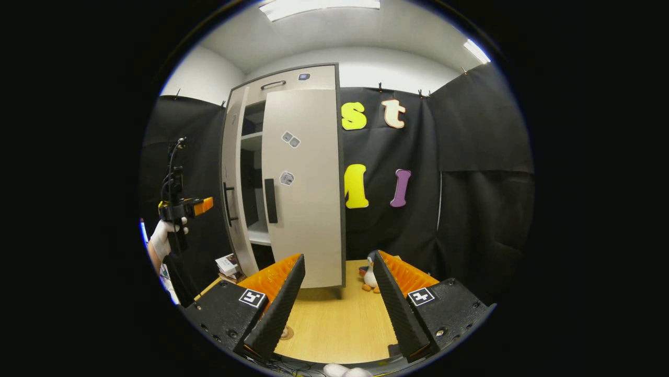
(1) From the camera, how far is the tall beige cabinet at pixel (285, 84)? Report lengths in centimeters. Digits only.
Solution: 47.7
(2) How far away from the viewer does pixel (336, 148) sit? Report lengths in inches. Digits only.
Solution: 19.2
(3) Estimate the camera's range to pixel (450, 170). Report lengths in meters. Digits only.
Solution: 1.014
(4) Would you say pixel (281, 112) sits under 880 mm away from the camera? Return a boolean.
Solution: True
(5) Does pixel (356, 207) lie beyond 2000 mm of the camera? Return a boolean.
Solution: False
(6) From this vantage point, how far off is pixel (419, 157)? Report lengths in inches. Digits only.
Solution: 43.8
